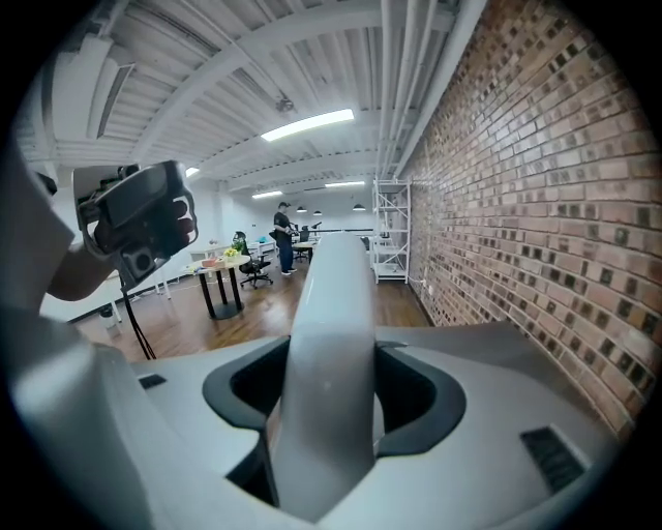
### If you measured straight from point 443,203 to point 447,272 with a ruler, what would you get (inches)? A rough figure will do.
28in

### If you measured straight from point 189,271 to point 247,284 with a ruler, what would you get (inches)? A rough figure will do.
71in

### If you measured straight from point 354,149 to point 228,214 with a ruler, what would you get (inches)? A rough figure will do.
179in

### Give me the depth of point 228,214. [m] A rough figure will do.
4.76m

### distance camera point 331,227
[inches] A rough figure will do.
206in

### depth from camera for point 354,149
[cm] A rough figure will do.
340cm

